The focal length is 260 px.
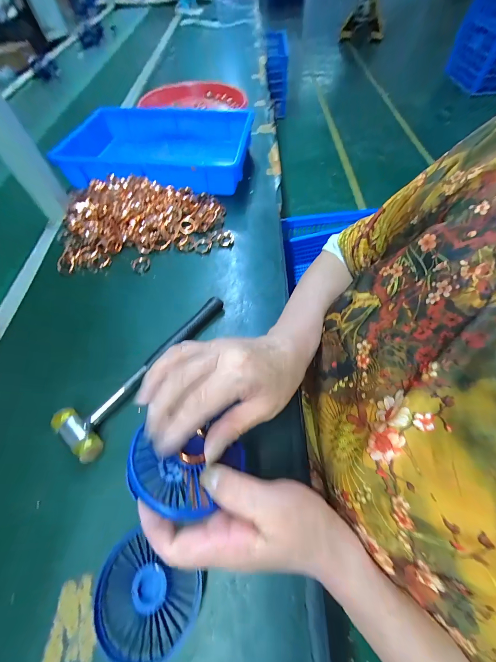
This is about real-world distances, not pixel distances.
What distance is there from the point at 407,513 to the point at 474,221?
188 millimetres

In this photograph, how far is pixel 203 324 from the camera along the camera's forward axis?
0.353 meters

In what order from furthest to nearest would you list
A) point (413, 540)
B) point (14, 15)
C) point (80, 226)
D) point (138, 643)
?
point (14, 15)
point (80, 226)
point (138, 643)
point (413, 540)

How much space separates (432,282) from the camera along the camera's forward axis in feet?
0.574

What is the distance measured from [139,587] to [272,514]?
0.163 metres

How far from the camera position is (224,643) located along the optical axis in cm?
20.9

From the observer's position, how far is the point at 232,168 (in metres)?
0.456

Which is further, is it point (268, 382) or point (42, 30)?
point (42, 30)

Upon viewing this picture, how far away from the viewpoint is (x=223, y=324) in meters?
0.362

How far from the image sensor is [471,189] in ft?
0.584

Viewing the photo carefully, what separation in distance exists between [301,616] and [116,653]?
147 millimetres

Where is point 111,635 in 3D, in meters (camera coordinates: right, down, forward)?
(-0.107, 0.239, 0.204)

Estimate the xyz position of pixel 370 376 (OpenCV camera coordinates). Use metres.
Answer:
(0.097, 0.036, 0.205)

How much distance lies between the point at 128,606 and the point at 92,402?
0.196 m

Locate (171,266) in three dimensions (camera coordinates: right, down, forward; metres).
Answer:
(-0.124, -0.103, 0.420)

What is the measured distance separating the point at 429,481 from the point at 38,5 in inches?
66.14

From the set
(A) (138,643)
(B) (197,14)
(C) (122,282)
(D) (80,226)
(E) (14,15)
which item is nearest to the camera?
(A) (138,643)

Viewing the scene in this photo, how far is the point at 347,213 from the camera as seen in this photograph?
1.018 metres

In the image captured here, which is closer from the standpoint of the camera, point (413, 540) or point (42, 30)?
point (413, 540)

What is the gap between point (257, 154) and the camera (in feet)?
1.928

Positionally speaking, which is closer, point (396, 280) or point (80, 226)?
point (396, 280)

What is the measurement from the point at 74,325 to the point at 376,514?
0.383 metres

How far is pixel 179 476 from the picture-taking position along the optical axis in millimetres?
189
